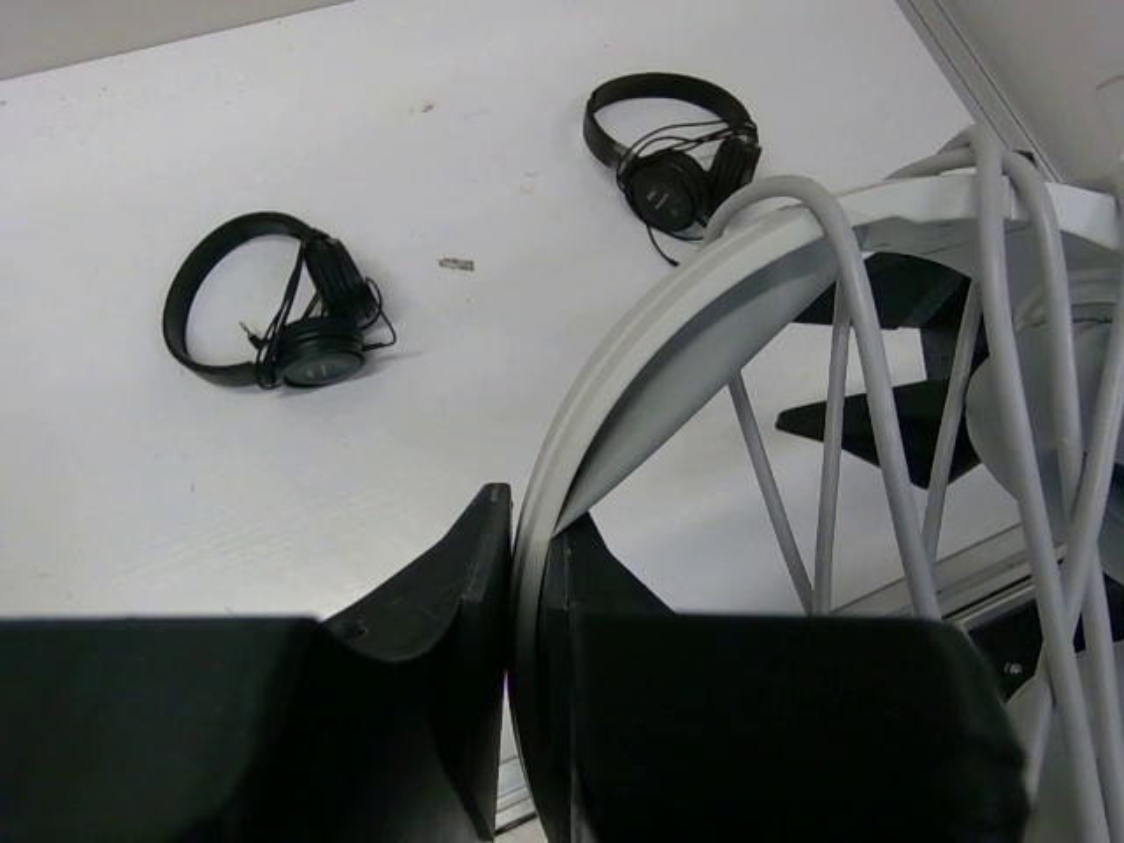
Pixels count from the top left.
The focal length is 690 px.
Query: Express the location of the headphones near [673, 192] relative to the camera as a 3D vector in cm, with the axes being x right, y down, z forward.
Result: (9.4, -19.8, 57.9)
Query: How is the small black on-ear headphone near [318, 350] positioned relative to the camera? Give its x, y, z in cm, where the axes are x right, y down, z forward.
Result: (-17.9, -5.7, 50.5)
